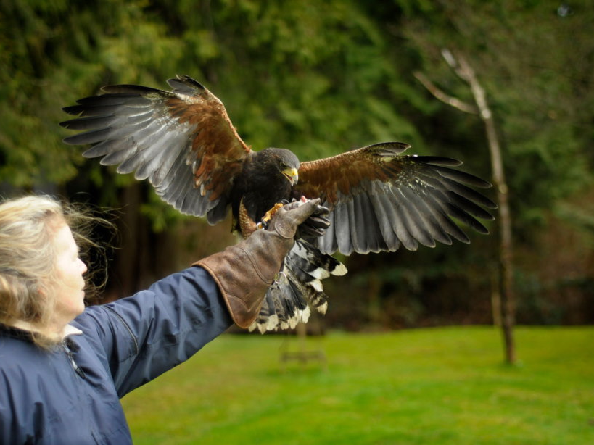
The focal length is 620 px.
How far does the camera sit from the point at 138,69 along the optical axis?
712 cm

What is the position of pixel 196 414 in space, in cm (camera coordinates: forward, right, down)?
(692, -113, 215)

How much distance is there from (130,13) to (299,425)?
16.1 feet

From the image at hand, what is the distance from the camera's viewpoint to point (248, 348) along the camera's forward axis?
38.1ft

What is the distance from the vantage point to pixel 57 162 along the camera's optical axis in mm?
6269

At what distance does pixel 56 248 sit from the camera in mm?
1484

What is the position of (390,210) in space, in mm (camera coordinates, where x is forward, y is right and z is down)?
(3092, 467, -60)

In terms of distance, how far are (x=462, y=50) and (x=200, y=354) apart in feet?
24.7

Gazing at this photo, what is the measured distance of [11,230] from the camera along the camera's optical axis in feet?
4.65

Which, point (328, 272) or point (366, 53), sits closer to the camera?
point (328, 272)

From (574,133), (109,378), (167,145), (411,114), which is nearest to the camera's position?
(109,378)

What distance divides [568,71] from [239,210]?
5123mm

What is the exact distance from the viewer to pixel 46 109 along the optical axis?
628 centimetres

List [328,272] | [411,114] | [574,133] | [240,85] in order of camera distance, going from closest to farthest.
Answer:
[328,272]
[240,85]
[574,133]
[411,114]

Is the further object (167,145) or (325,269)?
(167,145)

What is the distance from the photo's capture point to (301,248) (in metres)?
2.72

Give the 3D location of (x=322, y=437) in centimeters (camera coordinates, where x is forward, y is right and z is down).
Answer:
(573, 23, 199)

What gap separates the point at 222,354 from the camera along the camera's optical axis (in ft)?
36.2

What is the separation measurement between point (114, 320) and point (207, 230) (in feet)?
34.5

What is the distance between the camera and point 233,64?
370 inches

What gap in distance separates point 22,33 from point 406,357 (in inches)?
283

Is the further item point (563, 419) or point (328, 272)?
point (563, 419)

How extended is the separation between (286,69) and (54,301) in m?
8.84
